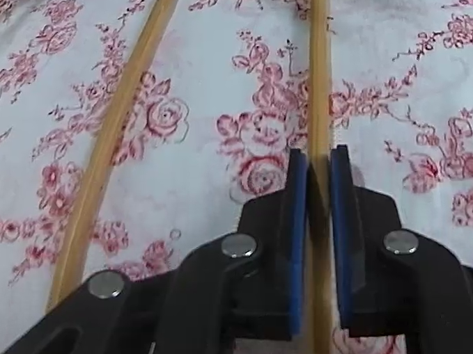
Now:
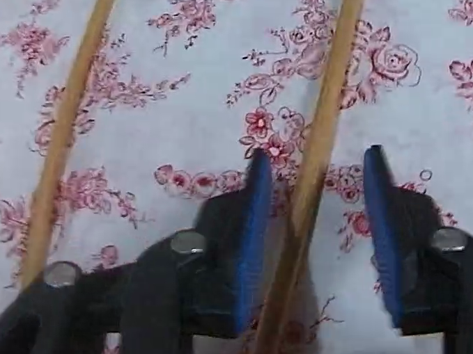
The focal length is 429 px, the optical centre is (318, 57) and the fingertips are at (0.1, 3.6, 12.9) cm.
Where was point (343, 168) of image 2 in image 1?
[107, 222]
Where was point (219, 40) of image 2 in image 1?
[35, 96]
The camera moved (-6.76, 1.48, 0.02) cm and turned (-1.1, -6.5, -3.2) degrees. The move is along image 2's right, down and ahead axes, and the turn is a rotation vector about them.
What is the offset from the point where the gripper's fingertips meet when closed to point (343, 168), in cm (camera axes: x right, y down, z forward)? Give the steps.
In image 1: (107, 222)
Lens distortion: too large to triangulate
Depth by eye ≈ 13.3 cm
Right of the camera = (x − centre x) × depth ÷ focal length = (343 − 318) × 13.3 ÷ 429 = 0.8 cm
Down from the camera = (y − centre y) × depth ÷ focal length = (168 − 57) × 13.3 ÷ 429 = 3.4 cm
From the fingertips = (right, down, depth) − fingertips = (0.8, 3.4, 13.3) − (0.1, 3.6, 12.9) = (0.7, -0.2, 0.4) cm
If I closed now, would that point be between the fingertips? yes
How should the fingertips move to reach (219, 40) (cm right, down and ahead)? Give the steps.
In image 1: (35, 96)
Lens distortion: too large to triangulate
Depth by eye ≈ 17.6 cm
Right of the camera = (x − centre x) × depth ÷ focal length = (219 − 318) × 17.6 ÷ 429 = -4.1 cm
Down from the camera = (y − centre y) × depth ÷ focal length = (40 − 57) × 17.6 ÷ 429 = -0.7 cm
From the fingertips = (right, down, depth) − fingertips = (-4.1, -0.7, 17.6) − (0.1, 3.6, 12.9) = (-4.2, -4.3, 4.7) cm
If I closed now, would that point be between the fingertips? no
